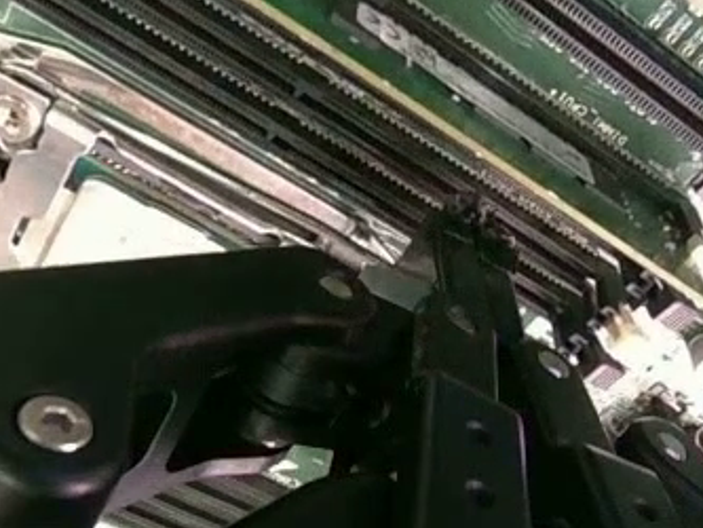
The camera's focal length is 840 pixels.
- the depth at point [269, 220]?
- Approximately 0.171 metres.
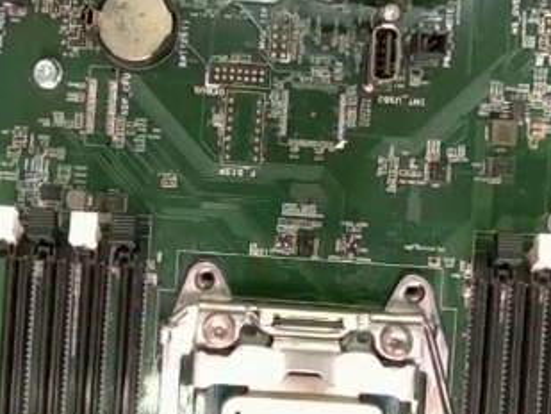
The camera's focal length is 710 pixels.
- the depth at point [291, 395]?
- Approximately 0.184 metres.
